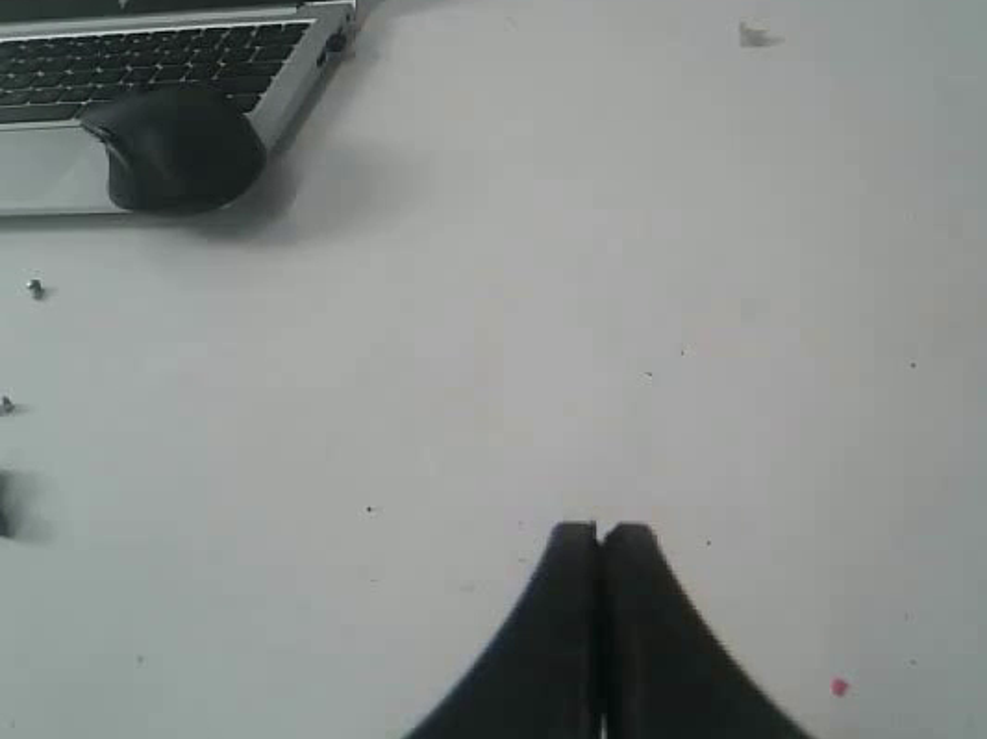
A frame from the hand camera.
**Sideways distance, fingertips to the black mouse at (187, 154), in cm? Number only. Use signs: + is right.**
-17

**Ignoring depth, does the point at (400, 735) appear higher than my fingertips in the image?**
no

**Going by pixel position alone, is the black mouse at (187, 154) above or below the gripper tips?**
above

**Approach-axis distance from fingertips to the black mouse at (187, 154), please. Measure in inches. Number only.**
11

